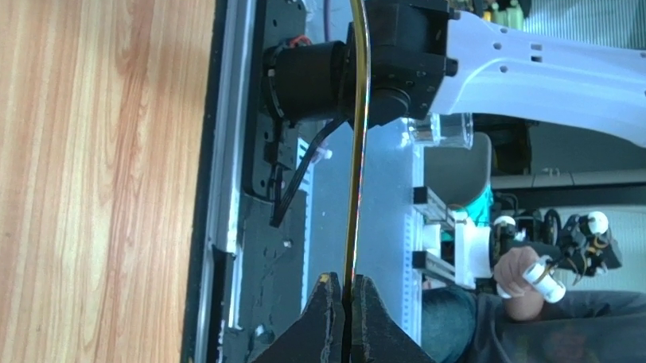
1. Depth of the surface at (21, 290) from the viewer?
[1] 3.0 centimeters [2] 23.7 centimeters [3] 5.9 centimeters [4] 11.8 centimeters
2
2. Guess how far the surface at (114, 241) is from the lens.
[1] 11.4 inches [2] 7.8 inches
1
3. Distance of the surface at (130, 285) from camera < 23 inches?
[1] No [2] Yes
2
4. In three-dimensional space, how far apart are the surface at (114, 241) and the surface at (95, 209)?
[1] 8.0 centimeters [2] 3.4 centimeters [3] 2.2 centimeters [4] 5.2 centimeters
3
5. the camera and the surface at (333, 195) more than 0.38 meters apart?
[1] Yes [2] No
1
